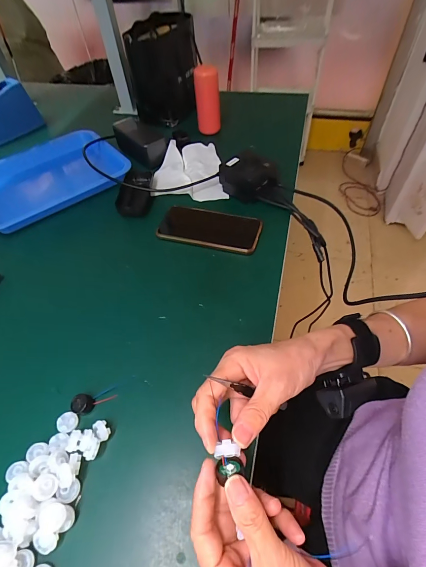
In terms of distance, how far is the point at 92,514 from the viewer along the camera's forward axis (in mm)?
272

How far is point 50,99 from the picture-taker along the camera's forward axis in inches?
35.32

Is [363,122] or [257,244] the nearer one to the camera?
[257,244]

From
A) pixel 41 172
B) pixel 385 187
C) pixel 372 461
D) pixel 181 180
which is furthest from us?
pixel 385 187

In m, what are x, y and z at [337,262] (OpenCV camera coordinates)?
(0.625, -0.098, 1.502)

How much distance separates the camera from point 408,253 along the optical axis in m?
1.56

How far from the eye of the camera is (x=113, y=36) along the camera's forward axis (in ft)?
2.00

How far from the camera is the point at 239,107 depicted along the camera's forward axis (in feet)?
2.87

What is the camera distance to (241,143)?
0.88 m

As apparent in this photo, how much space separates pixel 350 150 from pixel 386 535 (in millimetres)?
2515

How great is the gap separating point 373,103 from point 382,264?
1.31m

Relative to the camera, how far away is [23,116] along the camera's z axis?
75.5 centimetres

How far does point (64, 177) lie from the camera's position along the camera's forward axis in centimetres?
73.5

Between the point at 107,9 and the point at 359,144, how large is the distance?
2.15 meters

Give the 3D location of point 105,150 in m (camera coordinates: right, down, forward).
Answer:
(-0.221, -0.274, 0.646)

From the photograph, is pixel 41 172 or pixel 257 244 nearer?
pixel 257 244

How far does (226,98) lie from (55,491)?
902 millimetres

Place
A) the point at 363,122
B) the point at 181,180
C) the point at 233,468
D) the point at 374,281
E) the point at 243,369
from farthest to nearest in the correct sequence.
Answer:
the point at 363,122
the point at 374,281
the point at 181,180
the point at 243,369
the point at 233,468

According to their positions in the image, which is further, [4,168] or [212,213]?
[4,168]

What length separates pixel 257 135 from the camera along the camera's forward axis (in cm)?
92.1

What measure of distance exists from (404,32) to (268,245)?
2.13 metres

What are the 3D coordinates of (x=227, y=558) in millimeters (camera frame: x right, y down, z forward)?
(10, 188, 194)

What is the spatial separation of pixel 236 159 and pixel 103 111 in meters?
0.54
